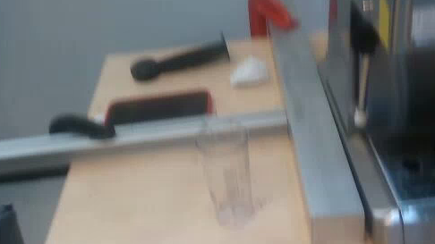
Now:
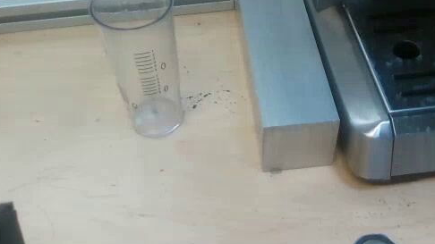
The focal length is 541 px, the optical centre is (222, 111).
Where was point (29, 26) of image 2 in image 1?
[142, 152]
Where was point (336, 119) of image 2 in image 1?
[362, 211]
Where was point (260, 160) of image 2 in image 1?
[310, 241]
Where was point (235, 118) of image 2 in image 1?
[292, 214]
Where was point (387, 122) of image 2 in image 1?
[397, 213]
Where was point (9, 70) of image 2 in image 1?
[130, 182]
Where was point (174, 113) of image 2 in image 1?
[247, 211]
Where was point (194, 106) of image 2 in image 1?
[261, 205]
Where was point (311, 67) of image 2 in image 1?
[344, 176]
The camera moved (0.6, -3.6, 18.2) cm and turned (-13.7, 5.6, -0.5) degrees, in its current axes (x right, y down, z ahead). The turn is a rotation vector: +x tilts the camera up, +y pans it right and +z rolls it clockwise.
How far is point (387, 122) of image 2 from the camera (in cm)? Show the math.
Same point in image 1: (397, 213)
Lens distortion: small
Corrected for the turn = (397, 213) rotated by (13.7, -5.6, 0.5) degrees = (337, 83)
Parallax in x = 337 − 387 = -50 px
Pixels from centre = 337 − 222 = 115 px
Depth = (focal length × move right − pixels from centre × move ahead) / parallax = (541 × 0.6 − 115 × 18.2) / (-50) = (324.6 − 2093) / (-50) = -1768.4 / (-50) = 35.4 cm
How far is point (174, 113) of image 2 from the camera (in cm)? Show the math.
Same point in image 1: (247, 211)
Lens distortion: small
Corrected for the turn = (247, 211) rotated by (13.7, -5.6, 0.5) degrees = (194, 80)
Parallax in y = 80 − 113 = -33 px
Pixels from centre = 80 − 111 = -31 px
Depth = (focal length × move down − pixels from centre × move ahead) / parallax = (541 × (-3.6) − (-31) × 18.2) / (-33) = (-1947.6 − (-564.2)) / (-33) = -1383.4 / (-33) = 41.9 cm
